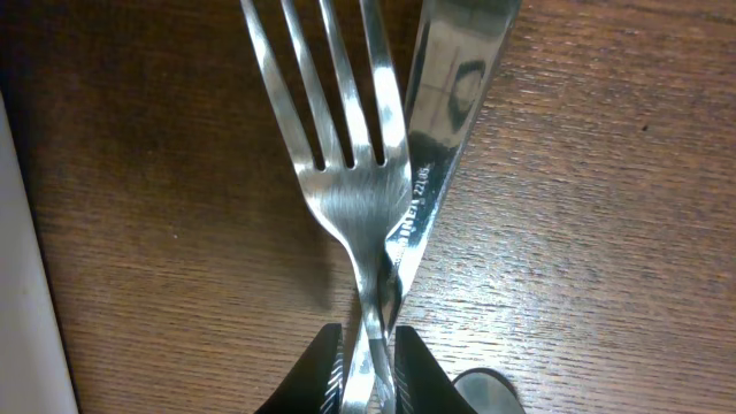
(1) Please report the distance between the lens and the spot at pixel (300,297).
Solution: 104 millimetres.
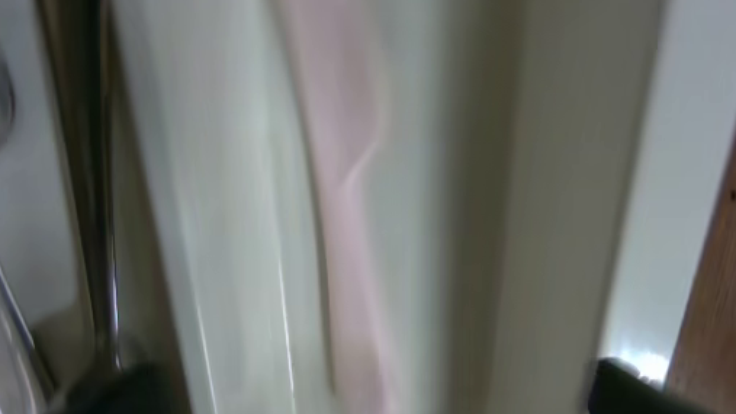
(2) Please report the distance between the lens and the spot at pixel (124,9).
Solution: 125 millimetres.
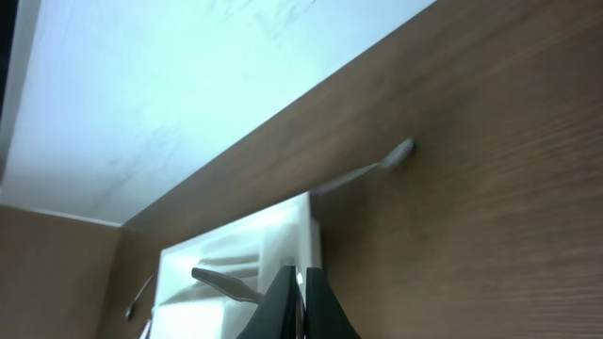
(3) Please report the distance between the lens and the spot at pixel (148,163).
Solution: 760 millimetres.
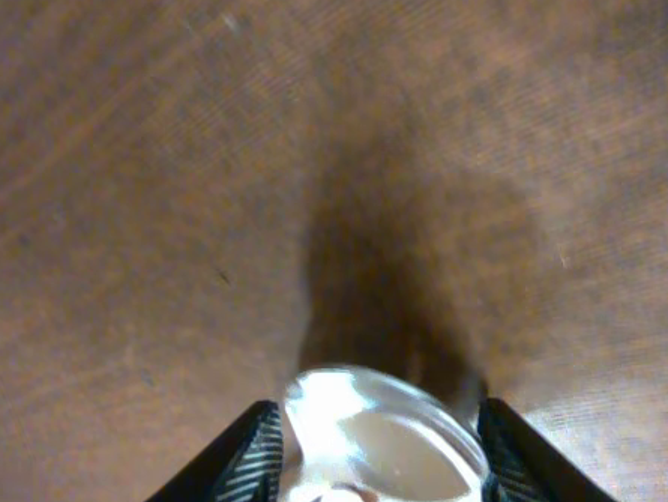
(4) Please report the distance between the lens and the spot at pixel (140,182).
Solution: 110 millimetres.
